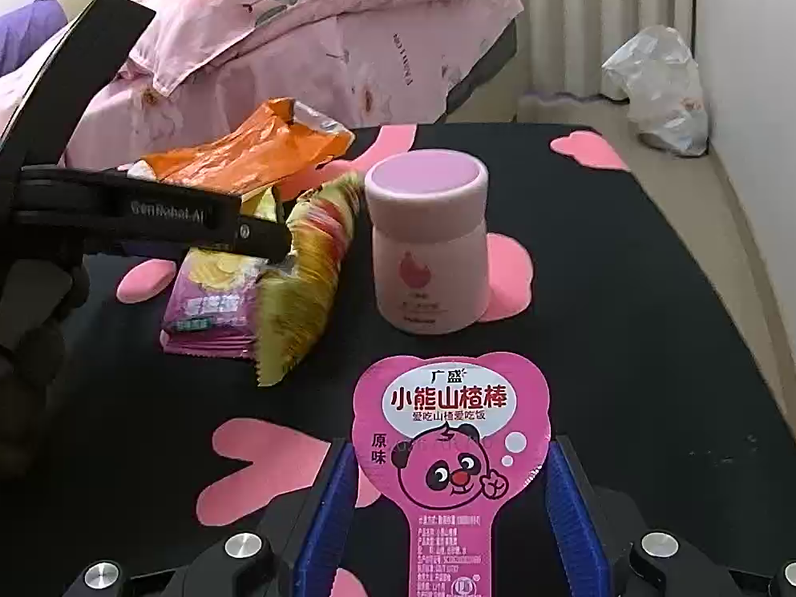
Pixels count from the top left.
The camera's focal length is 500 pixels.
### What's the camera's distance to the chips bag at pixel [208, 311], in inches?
The depth of the chips bag at pixel [208, 311] is 8.4 in.

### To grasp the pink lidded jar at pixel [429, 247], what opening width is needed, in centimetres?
The breadth of the pink lidded jar at pixel [429, 247] is about 4.7 cm.

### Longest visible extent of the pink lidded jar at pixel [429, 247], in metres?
The longest side of the pink lidded jar at pixel [429, 247] is approximately 0.080 m.

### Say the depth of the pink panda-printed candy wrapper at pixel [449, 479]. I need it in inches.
Along the camera's viewing axis, the pink panda-printed candy wrapper at pixel [449, 479] is 4.5 in out.

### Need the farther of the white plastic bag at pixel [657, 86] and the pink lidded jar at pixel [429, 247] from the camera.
Of the white plastic bag at pixel [657, 86] and the pink lidded jar at pixel [429, 247], the one with the larger depth is the white plastic bag.

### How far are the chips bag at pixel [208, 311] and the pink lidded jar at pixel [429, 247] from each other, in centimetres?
The 3D distance between the chips bag at pixel [208, 311] and the pink lidded jar at pixel [429, 247] comes to 11.0 cm.

